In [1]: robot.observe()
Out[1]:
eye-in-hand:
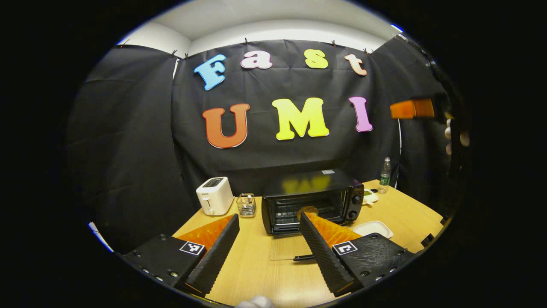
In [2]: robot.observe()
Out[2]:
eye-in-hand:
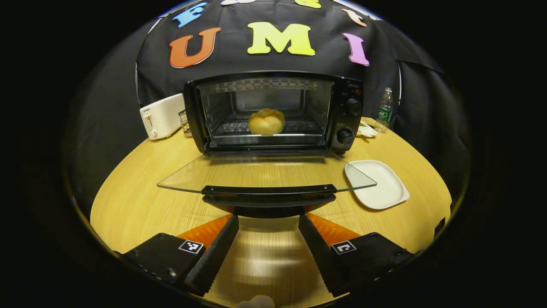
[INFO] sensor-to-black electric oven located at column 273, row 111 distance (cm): 24.1
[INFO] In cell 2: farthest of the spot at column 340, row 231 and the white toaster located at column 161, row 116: white toaster located at column 161, row 116
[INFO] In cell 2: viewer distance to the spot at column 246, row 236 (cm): 14.4
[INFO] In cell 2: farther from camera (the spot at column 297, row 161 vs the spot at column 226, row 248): spot at column 297, row 161
